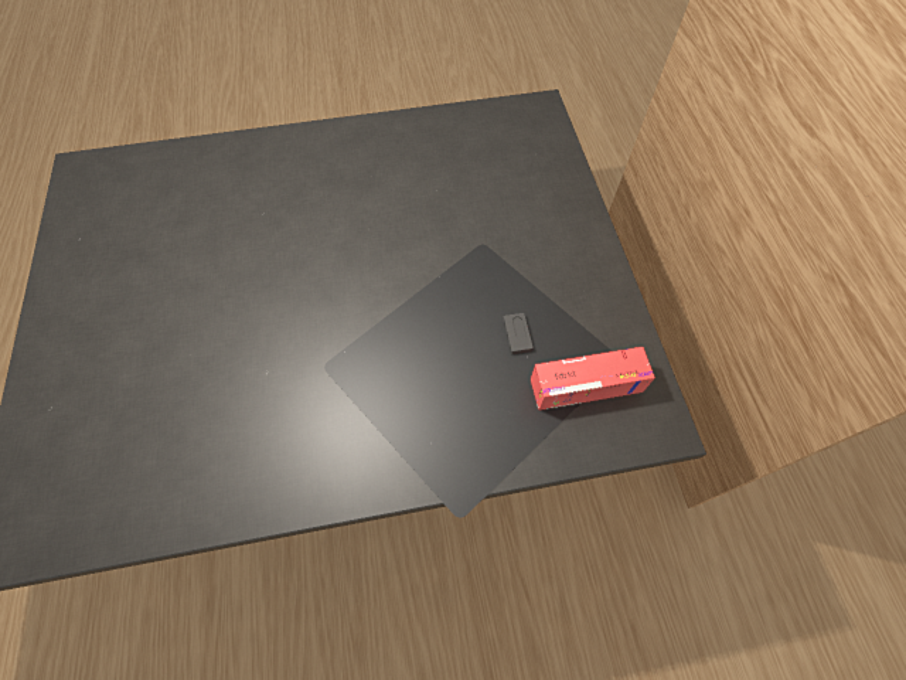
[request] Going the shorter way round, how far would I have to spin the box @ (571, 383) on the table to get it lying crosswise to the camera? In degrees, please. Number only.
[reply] 10
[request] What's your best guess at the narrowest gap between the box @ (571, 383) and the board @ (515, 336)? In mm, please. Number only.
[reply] 51
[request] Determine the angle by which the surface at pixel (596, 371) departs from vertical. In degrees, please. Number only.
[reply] 90
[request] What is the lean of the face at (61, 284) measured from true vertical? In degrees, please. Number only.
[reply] 90
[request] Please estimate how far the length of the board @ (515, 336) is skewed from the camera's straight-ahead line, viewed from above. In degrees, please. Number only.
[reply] 9
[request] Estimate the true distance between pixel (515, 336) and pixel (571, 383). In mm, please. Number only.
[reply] 144
